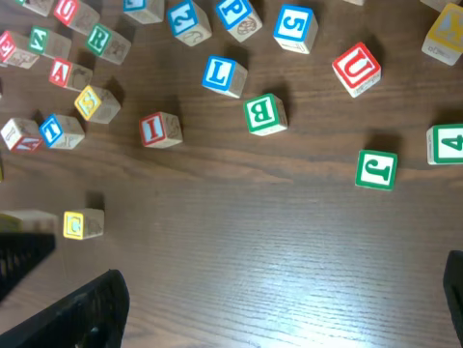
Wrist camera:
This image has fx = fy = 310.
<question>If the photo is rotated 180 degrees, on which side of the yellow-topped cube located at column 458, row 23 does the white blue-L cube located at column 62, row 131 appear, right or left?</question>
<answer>Right.</answer>
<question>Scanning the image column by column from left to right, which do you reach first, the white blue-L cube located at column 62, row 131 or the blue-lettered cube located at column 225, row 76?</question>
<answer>The white blue-L cube.</answer>
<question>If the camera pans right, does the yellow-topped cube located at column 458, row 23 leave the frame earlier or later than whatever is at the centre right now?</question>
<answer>Later.</answer>
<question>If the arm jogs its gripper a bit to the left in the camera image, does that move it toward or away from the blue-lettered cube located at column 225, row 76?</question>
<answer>Toward.</answer>
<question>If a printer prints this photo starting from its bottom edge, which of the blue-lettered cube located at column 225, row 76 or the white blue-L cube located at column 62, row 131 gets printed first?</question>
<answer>The white blue-L cube.</answer>
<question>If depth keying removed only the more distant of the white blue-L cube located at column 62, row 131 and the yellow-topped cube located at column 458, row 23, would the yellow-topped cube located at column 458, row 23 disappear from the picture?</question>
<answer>No.</answer>
